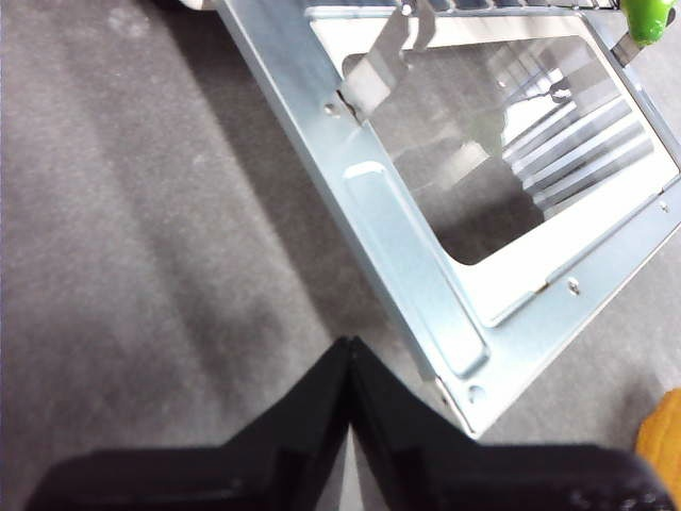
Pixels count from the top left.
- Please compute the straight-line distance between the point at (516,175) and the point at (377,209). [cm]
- About 17.1 centimeters
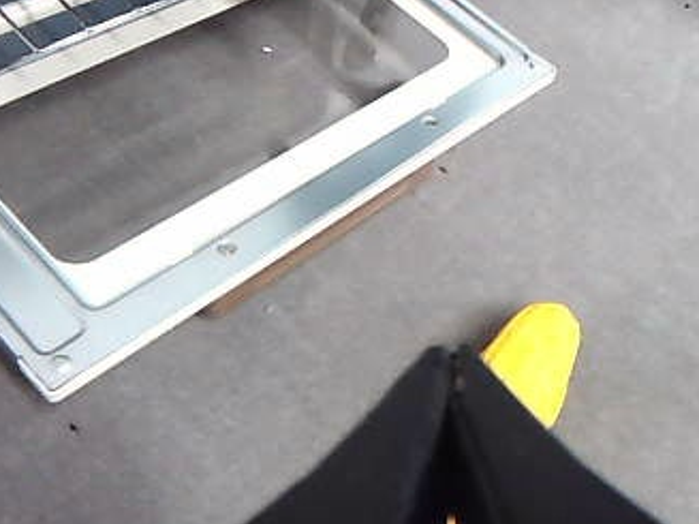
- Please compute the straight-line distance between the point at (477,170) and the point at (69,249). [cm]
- About 20.3 centimeters
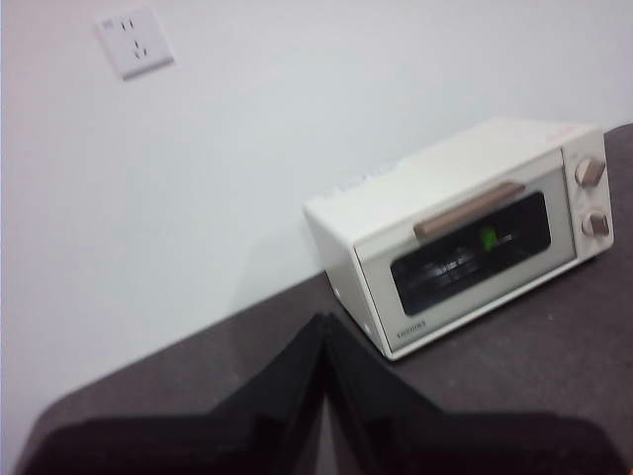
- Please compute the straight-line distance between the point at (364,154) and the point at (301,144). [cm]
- About 13.1 centimeters
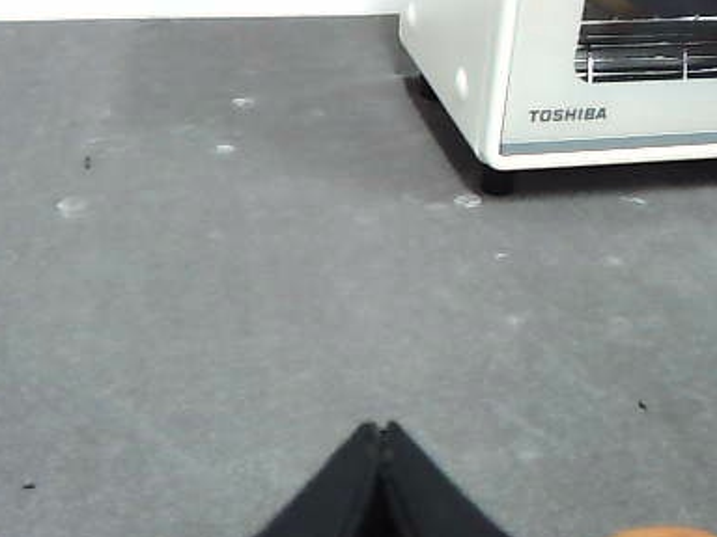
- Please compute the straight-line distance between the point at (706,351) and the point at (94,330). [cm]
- About 25.4 centimeters
